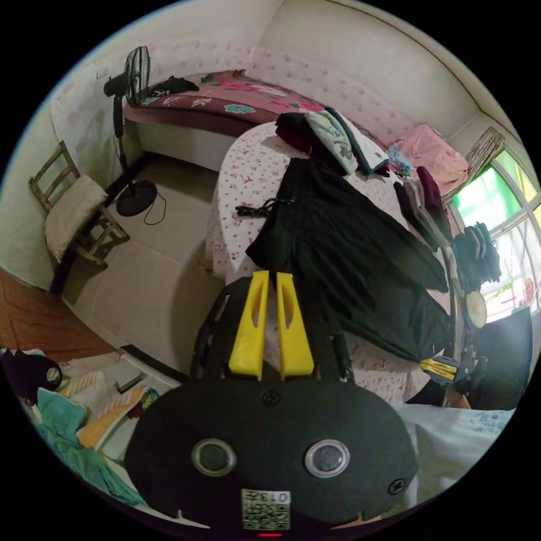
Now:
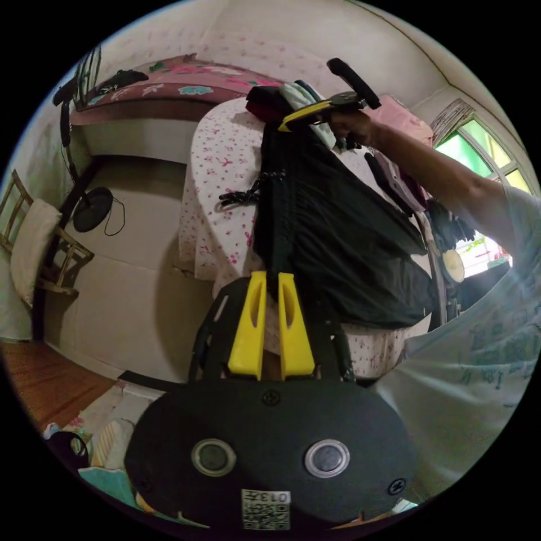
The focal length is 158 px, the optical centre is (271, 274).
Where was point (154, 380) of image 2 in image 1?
[153, 360]
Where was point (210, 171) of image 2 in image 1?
[232, 186]
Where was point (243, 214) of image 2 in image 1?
[251, 223]
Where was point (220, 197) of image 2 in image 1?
[236, 208]
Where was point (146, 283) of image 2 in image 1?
[172, 274]
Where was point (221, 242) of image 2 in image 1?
[227, 242]
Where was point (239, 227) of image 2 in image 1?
[245, 233]
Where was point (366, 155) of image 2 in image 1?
[395, 184]
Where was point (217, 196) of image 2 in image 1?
[234, 206]
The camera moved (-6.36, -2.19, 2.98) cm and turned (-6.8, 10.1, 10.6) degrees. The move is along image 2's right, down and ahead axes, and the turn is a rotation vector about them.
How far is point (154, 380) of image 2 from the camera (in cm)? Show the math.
Match in image 1: (153, 360)
Lens distortion: too large to triangulate
Estimated depth ≈ 62.0 cm
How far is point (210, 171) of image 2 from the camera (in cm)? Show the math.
Match in image 1: (232, 186)
Lens distortion: too large to triangulate
Estimated depth ≈ 22.7 cm
